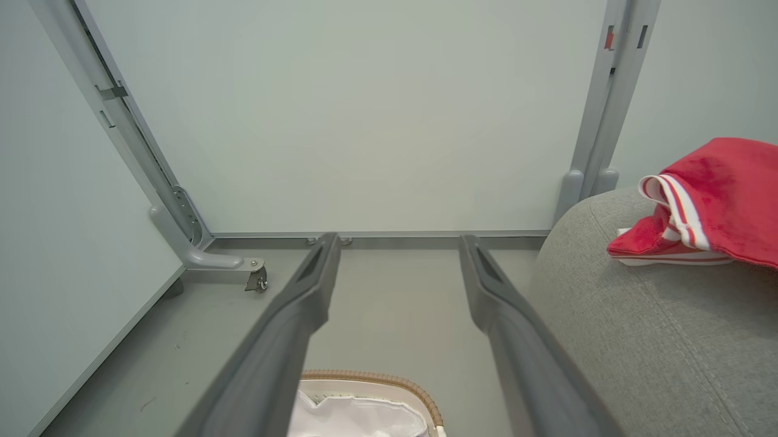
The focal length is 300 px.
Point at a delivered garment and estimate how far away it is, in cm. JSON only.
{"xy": [712, 225], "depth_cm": 19.3}
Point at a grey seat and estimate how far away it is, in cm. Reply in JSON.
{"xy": [665, 328], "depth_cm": 21.3}
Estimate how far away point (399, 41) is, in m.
0.487
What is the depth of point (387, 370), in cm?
51.7
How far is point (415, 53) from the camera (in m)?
0.494
